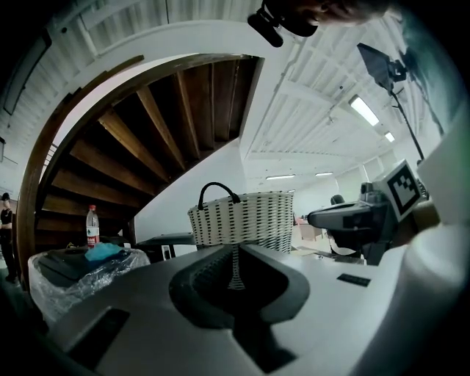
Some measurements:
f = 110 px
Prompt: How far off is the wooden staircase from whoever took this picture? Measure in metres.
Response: 0.790 m

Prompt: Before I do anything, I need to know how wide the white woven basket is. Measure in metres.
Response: 0.137 m

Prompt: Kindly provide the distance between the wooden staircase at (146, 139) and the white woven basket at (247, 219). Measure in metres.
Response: 1.091 m

